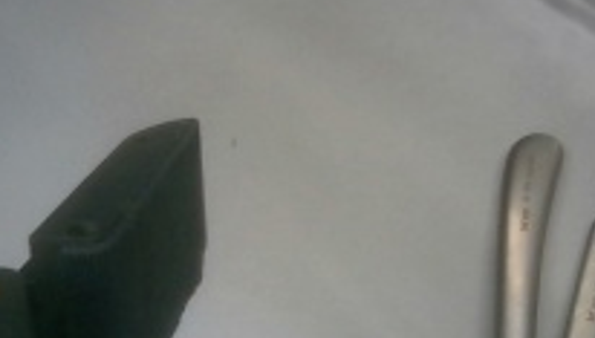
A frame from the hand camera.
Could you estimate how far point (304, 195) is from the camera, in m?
Roughly 0.225 meters.

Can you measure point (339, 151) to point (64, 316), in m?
Roughly 0.167 meters.

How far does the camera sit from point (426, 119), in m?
Roughly 0.231 meters.

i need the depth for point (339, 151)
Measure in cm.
Roughly 23.0 centimeters.

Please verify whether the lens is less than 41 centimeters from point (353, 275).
Yep.

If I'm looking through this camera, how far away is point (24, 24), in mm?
Roughly 293 millimeters.

